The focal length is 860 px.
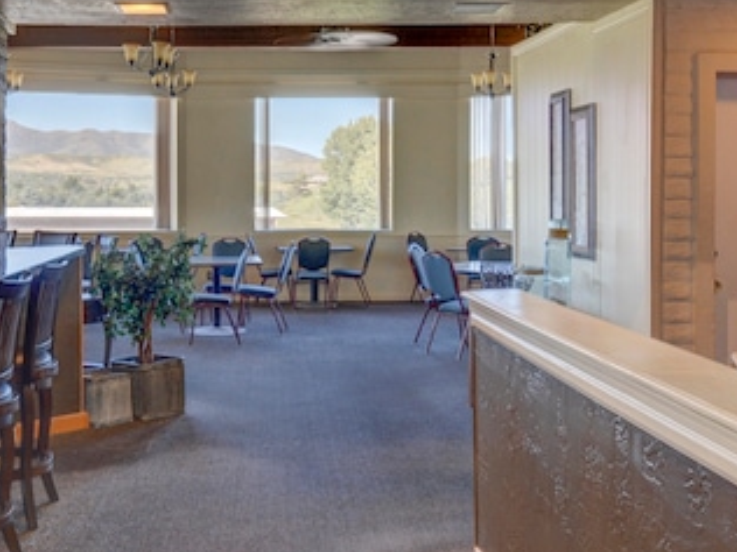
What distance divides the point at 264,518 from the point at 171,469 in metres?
0.74

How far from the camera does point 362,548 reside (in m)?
3.31

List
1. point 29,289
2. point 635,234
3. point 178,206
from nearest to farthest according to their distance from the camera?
point 29,289 → point 635,234 → point 178,206

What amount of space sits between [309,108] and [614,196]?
5612mm

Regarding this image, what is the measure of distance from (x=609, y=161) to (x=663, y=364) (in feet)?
10.9

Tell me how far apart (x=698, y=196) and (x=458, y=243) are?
18.4 feet

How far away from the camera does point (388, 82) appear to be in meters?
9.87

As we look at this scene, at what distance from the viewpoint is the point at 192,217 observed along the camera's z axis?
9.69 m

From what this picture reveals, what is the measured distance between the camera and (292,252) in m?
8.76

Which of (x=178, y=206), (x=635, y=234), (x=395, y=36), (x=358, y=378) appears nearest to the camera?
(x=635, y=234)

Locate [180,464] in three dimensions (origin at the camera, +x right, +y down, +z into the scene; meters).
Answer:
(-0.91, 0.90, 4.17)

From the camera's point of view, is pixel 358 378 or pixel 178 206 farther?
pixel 178 206

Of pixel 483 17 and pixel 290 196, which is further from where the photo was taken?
pixel 290 196

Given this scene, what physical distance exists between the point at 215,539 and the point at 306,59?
7.25 meters

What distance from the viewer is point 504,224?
32.7 ft

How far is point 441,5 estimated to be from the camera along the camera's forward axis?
4635mm

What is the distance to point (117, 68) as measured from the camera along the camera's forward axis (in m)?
9.44

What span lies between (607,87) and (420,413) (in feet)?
7.11

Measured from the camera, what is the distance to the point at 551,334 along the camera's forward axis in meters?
2.24

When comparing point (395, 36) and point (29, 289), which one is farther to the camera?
point (395, 36)

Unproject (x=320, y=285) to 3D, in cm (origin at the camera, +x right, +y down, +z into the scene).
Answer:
(-56, 9, 980)

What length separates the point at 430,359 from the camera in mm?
6865

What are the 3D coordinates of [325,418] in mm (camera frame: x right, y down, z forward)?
(-263, 814, 5114)
